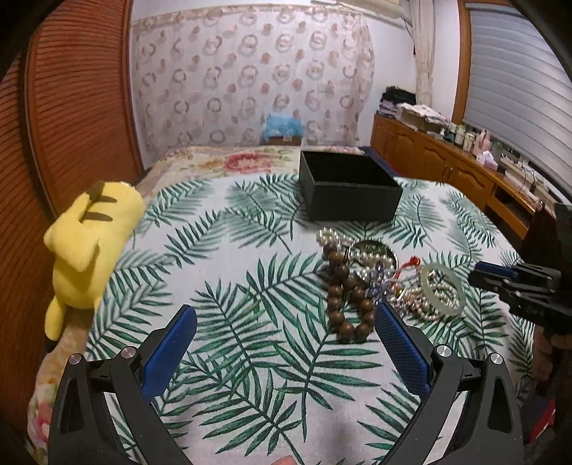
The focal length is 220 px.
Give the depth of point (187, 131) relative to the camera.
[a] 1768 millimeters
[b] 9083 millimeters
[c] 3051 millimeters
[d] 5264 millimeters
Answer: a
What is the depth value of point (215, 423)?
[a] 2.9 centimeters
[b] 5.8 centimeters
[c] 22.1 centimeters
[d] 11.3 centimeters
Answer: d
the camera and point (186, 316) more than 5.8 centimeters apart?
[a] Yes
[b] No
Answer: a
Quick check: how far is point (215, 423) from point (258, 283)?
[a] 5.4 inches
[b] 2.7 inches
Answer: a
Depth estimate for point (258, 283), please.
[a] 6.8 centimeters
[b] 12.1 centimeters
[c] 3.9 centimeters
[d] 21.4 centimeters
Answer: d
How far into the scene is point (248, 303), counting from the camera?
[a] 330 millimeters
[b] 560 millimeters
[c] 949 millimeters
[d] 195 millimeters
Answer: d
